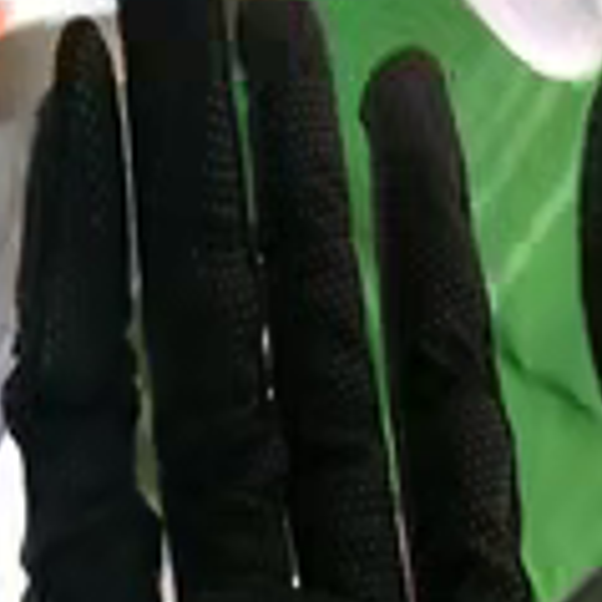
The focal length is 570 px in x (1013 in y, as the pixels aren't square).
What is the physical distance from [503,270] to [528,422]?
0.752ft

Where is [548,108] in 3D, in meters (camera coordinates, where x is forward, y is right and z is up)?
(1.245, 0.536, 0.234)

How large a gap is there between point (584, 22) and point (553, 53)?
0.049m

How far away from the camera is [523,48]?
86.0cm

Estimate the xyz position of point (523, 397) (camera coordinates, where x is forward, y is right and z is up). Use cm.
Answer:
(142.8, 55.4, -13.5)

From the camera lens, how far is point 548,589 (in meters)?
1.486

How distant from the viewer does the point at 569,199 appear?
1351mm

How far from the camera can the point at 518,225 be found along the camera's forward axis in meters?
1.373

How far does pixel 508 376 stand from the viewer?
143.1 cm

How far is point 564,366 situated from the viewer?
1.399m

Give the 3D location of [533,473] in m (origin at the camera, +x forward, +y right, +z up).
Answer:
(1.450, 0.590, -0.246)

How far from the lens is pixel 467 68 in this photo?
1213 mm

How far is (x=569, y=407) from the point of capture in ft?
4.627

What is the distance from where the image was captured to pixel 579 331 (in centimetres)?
138.4
